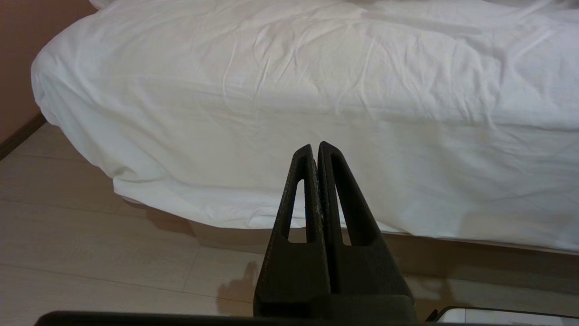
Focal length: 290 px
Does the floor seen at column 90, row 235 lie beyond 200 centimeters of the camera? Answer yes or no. no
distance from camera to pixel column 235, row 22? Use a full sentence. In this image, the depth of pixel column 235, row 22 is roughly 46.5 centimeters.
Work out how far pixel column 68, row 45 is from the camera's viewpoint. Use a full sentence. By my estimate, pixel column 68, row 45 is 46.0 centimeters from the camera.
